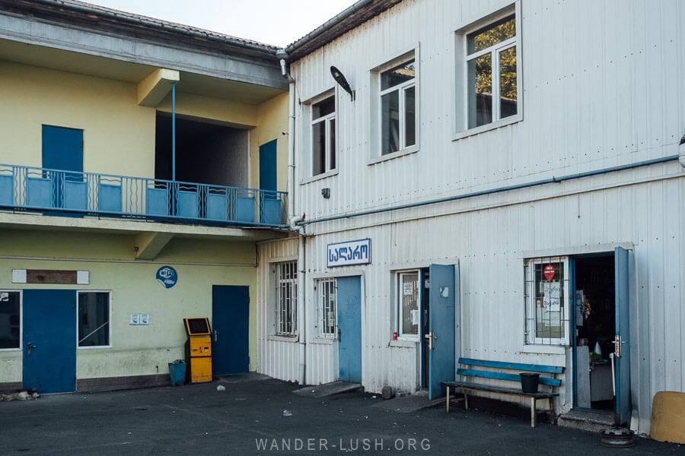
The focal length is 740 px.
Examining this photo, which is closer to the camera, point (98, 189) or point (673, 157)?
point (673, 157)

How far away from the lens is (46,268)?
14.4 m

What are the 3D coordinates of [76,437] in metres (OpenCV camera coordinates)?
(-3.49, 2.75, 9.65)

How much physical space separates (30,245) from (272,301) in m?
5.29

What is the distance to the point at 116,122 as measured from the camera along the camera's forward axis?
15.4 m

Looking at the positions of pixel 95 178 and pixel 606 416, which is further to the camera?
pixel 95 178

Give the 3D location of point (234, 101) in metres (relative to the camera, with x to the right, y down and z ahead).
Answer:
(-2.51, -2.93, 17.02)

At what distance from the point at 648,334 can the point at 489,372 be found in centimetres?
255

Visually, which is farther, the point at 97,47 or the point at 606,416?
the point at 97,47

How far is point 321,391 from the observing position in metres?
13.5

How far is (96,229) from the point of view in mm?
14195

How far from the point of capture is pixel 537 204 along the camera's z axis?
1024 centimetres

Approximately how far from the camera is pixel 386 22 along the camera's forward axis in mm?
13281

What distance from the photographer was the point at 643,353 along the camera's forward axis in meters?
8.79

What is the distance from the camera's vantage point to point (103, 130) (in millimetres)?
15211

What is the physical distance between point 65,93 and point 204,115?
3037mm

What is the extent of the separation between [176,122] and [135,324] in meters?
5.25

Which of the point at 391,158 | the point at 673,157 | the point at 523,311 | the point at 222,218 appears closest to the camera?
the point at 673,157

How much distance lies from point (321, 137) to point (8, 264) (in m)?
6.65

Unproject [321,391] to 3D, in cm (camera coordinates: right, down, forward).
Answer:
(-38, 300, 1345)

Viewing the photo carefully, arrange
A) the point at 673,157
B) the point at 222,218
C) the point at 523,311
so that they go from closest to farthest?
the point at 673,157 < the point at 523,311 < the point at 222,218

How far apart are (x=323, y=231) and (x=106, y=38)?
5.59m

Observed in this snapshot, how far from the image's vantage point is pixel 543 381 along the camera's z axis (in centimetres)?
984
